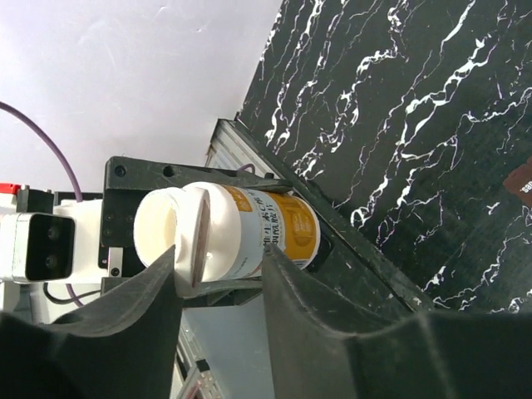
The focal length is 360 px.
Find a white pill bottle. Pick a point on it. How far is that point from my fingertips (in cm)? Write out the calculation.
Where the fingertips would meet: at (222, 249), depth: about 14.9 cm
White pill bottle: at (252, 218), depth: about 17.0 cm
Forward = object depth - fingertip depth = 17.0 - 14.9 = 2.1 cm
Right of the fingertips: about 1.4 cm
Down from the fingertips: about -1.2 cm
Distance = sqrt(forward^2 + right^2 + down^2) = sqrt(2.1^2 + 1.4^2 + (-1.2)^2) = 2.8 cm
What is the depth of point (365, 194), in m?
0.528
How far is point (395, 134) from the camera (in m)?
0.490
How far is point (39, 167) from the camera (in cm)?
70.6
